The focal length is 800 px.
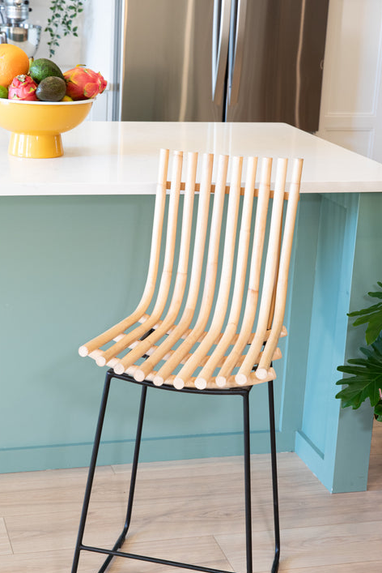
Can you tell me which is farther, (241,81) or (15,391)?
(241,81)

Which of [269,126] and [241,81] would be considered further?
[241,81]

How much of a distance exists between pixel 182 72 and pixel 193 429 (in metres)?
1.80

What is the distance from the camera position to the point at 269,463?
2.38 m

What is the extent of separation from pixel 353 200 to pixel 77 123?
732mm

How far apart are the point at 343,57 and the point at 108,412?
2.34 meters

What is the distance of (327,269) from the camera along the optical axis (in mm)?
2243

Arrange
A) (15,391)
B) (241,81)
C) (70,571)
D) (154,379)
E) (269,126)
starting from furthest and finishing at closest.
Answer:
(241,81)
(269,126)
(15,391)
(70,571)
(154,379)

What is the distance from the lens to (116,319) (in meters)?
2.20

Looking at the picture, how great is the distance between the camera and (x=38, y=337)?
7.05ft

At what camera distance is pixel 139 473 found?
2.29m

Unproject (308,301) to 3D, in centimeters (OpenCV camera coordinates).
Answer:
(34, 4, 232)

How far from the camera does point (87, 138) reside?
7.44 feet

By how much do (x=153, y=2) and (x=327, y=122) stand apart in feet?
3.41

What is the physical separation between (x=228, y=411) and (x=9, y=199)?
89 centimetres

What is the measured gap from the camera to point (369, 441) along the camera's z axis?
7.38ft

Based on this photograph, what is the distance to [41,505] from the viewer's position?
2.11 m

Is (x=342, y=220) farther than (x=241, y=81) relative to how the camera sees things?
No

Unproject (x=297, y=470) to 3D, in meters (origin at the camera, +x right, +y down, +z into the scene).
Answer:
(0.32, 0.55, 2.36)

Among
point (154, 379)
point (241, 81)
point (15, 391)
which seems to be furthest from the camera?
point (241, 81)

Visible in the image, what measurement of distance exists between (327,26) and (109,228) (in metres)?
2.11

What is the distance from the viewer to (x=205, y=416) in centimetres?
235

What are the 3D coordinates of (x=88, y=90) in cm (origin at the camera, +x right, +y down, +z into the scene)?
(-24, -47, 189)
